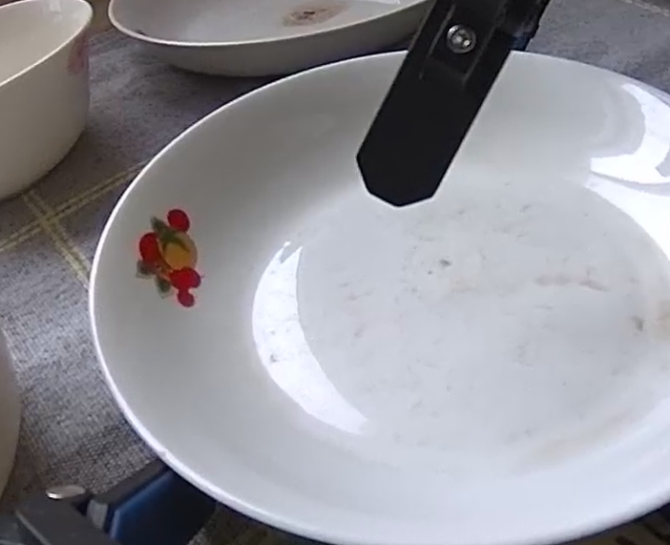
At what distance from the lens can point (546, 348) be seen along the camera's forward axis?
0.173 m

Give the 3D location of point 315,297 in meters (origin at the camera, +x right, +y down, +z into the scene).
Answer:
(-0.005, 0.007, 0.197)

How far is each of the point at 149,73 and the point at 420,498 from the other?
26.2 centimetres

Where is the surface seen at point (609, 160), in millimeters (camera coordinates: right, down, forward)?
(86, -36, 210)

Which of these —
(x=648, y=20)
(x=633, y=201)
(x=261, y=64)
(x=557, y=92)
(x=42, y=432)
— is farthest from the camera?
(x=648, y=20)

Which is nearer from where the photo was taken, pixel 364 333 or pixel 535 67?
pixel 364 333

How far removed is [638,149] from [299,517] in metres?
0.157

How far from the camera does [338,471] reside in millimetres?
150

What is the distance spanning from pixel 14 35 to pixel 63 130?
7.6 centimetres

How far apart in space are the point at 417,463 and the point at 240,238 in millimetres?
93

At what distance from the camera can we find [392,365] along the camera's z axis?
176 millimetres

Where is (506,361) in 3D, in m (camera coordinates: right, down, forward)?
(0.042, 0.022, 0.172)

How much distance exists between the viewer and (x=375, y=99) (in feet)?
0.779

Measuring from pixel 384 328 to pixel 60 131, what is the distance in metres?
0.158

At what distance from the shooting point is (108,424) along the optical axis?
0.587 feet

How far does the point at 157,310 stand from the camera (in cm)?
18.1

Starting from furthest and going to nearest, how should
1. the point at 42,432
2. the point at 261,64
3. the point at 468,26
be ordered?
the point at 261,64, the point at 42,432, the point at 468,26

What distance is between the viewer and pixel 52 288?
22.4cm

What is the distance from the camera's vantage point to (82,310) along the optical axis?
8.45 inches

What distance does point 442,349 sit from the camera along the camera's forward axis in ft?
0.584

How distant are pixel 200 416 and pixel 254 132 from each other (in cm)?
10.6

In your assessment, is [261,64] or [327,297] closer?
[327,297]

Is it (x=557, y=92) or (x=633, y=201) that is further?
(x=557, y=92)
